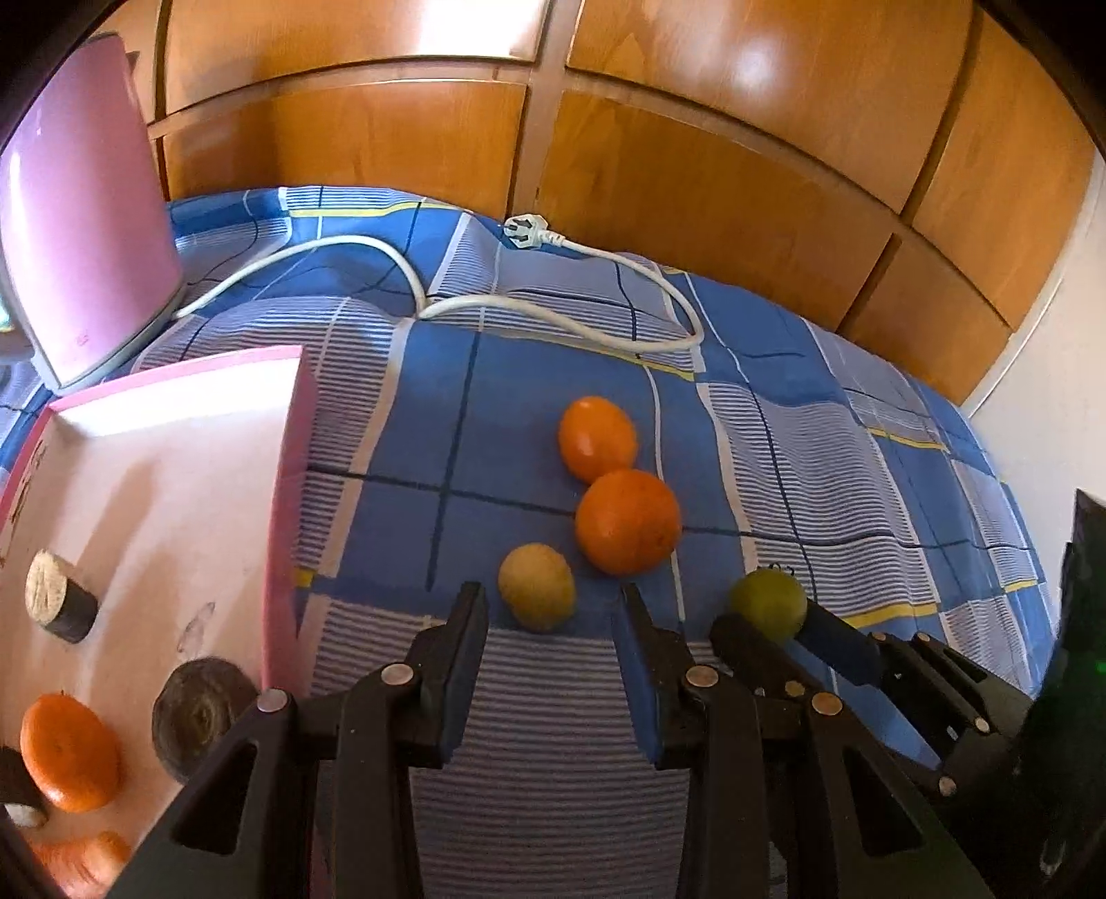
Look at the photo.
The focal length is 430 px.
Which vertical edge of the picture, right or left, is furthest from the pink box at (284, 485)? right
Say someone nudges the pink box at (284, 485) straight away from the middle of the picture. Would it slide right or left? left
